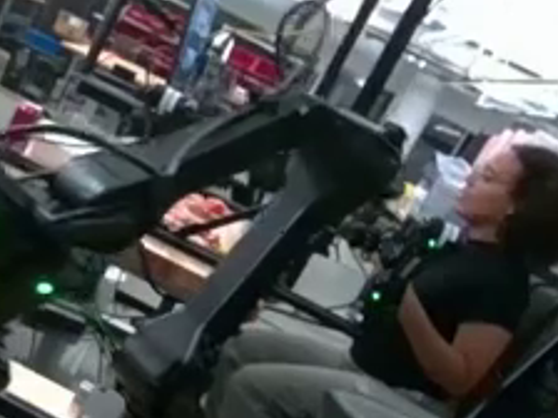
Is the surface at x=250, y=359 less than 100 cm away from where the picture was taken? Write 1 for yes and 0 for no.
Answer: 0
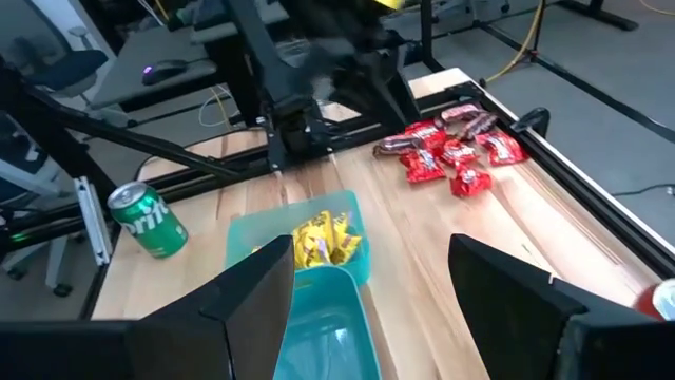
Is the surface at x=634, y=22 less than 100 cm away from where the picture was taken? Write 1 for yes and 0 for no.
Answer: 0
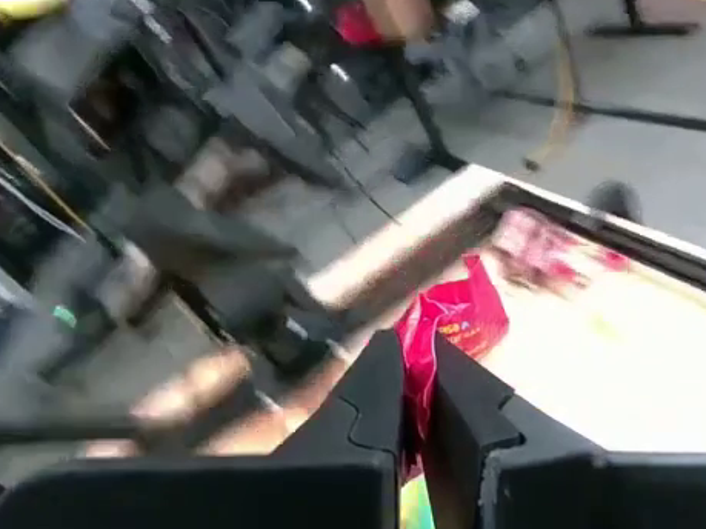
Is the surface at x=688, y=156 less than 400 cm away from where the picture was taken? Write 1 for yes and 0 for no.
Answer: 1
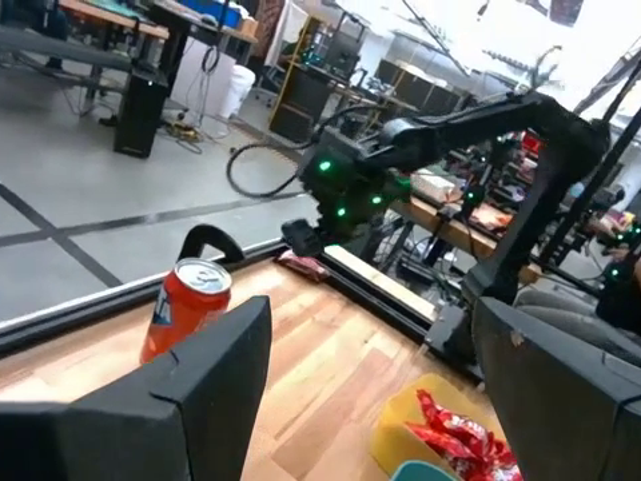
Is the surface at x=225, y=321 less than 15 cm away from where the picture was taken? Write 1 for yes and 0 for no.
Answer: 1
